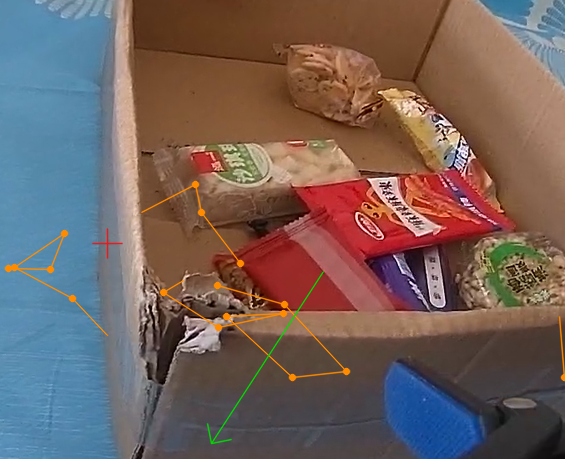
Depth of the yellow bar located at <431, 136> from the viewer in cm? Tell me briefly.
42.9 cm from the camera.

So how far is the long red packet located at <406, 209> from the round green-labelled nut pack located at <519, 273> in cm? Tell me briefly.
Looks like 7.8 cm.

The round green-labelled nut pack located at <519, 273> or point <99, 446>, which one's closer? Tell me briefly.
Point <99, 446>.

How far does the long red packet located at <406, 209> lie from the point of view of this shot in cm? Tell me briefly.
Somewhere near 36.4 cm.

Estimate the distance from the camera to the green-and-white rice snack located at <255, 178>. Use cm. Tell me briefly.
Close to 34.5 cm.

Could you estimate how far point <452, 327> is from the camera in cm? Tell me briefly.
Approximately 20.1 cm.

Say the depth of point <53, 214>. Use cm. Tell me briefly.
35.6 cm.

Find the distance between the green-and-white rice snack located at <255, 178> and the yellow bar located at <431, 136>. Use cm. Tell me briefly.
About 15.2 cm apart.

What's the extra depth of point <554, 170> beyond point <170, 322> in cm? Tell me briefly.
Close to 20.7 cm.

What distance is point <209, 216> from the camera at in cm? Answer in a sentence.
It's roughly 33.6 cm from the lens.

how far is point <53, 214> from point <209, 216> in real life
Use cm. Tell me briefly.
Straight line: 10.0 cm.

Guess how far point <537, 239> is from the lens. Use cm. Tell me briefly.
Maybe 36.1 cm.

